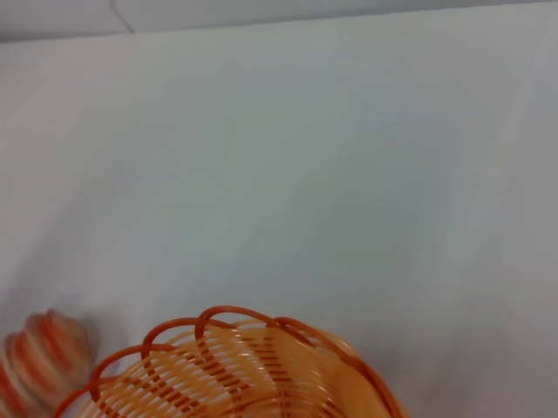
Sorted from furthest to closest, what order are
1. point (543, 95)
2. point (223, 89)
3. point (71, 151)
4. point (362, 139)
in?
point (71, 151), point (223, 89), point (362, 139), point (543, 95)

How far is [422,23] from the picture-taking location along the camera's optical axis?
1.249 ft

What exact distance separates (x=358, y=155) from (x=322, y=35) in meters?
0.135

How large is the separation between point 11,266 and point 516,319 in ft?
1.303

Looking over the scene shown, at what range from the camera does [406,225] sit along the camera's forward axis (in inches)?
11.82

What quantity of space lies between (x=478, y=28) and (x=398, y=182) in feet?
0.413

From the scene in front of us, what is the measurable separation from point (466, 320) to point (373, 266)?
0.192ft

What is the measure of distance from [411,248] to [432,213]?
0.079 ft

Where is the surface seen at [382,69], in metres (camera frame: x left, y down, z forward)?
(-0.069, -0.100, 0.375)

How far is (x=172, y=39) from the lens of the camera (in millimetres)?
530

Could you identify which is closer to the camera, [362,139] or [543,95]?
[543,95]

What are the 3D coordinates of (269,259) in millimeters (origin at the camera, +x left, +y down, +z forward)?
(9, 31, 333)

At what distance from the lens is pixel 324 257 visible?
0.314 m

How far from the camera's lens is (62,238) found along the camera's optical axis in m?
0.442

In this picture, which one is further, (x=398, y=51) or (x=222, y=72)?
(x=222, y=72)

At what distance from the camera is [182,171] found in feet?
1.367

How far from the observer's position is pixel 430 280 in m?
0.277

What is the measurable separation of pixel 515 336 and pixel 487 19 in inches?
8.54

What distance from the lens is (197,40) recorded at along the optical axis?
50.9cm

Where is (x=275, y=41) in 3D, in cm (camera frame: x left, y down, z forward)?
(0.8, -14.4, 45.0)

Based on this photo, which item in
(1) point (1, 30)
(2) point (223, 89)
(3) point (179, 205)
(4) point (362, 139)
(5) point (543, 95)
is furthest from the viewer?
(1) point (1, 30)

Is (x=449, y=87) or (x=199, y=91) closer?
(x=449, y=87)

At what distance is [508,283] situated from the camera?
0.848ft
